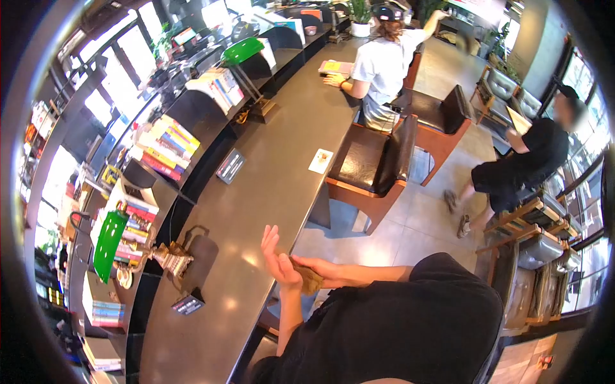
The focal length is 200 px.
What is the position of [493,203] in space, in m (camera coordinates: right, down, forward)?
(1.437, 0.079, 1.124)

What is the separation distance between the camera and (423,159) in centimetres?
176.3

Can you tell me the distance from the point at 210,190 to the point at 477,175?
1.77 meters

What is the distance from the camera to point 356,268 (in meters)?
0.44

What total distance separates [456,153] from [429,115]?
1.23m

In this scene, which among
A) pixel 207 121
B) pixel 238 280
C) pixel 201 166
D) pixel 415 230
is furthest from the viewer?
pixel 415 230

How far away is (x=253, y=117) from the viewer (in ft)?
3.34

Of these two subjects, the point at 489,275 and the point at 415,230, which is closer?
the point at 489,275

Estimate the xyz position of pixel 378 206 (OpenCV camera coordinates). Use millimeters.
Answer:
(320, 65, 994)

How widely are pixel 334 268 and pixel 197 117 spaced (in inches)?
35.37

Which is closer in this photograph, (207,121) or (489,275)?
(207,121)

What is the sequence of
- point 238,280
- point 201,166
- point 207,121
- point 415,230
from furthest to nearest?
1. point 415,230
2. point 201,166
3. point 207,121
4. point 238,280

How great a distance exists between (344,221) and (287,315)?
1.23 m

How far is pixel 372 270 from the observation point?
434mm

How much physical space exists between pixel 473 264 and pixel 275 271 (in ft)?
6.31

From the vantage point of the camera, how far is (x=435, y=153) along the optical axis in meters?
1.28

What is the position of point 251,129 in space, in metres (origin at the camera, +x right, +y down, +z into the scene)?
(-0.367, -0.359, 1.020)

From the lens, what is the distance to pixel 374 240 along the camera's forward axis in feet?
5.10

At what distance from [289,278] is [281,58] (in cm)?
136.2

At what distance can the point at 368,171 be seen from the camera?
100.8 cm

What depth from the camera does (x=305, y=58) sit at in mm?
1256

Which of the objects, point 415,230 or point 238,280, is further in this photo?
point 415,230

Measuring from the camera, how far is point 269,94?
107.0cm
